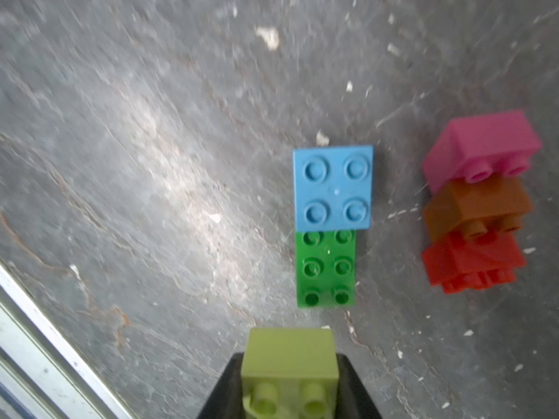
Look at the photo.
### What forward advance puts the fingertips level with the green bar near (326, 270)?
4.5 cm

### Work out whether, in its camera frame, the gripper shifts up or down to point straight at the yellow-green brick near (290, 352).
up

### Which way to the green bar near (326, 270) from the tool tip, left or right?
right

